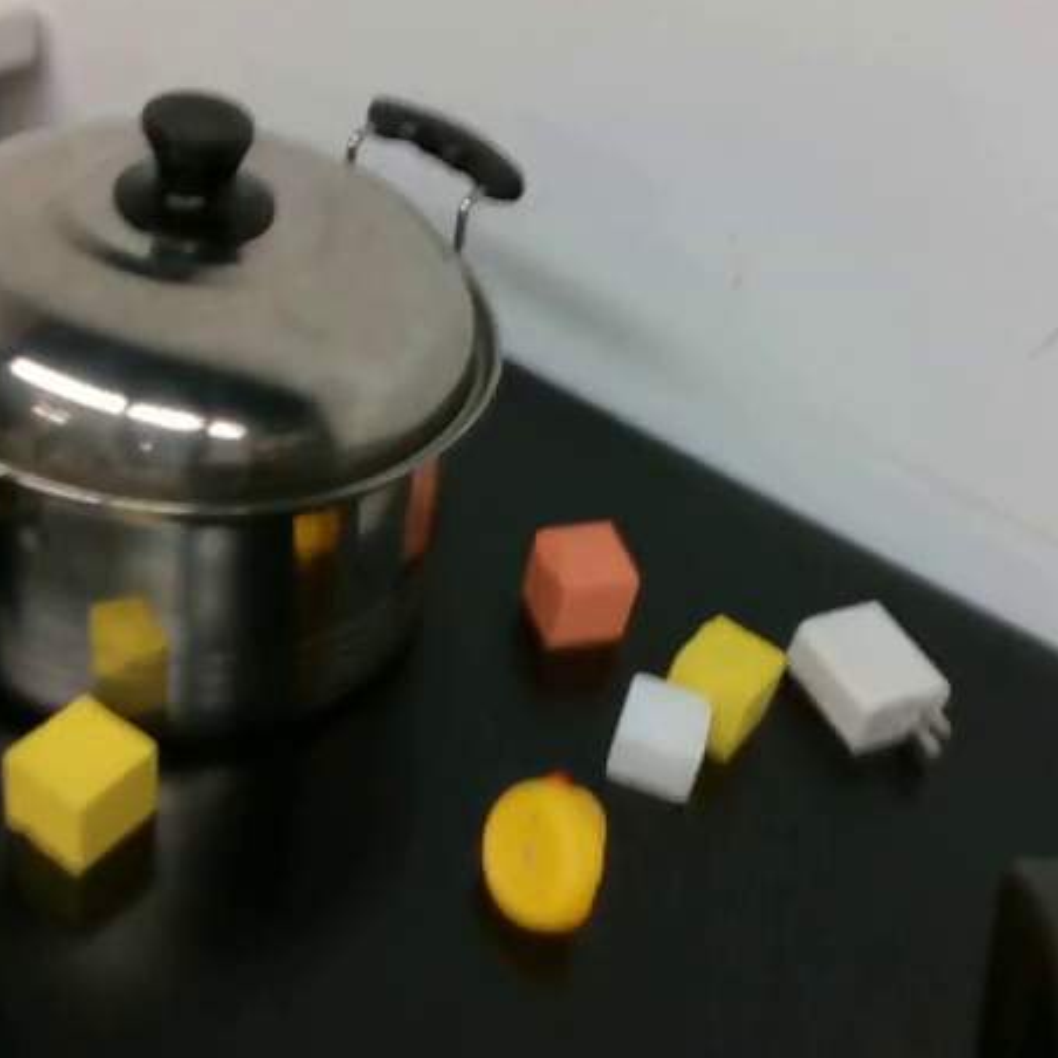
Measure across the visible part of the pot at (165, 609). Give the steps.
True size: about 22.0 cm
Edges: (10, 698), (254, 128)
Size in the image = sqrt((254 - 10)^2 + (698 - 128)^2) = 620 px
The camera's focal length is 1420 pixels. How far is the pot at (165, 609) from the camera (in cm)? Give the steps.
Distance = focal length * true size / size in the image = 1420 * 22.0 / 620 = 50.4 cm
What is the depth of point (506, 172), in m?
0.603
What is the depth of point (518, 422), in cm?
72.8
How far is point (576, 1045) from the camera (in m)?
0.477
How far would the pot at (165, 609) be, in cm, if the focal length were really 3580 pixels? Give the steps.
Distance = focal length * true size / size in the image = 3580 * 22.0 / 620 = 127.0 cm
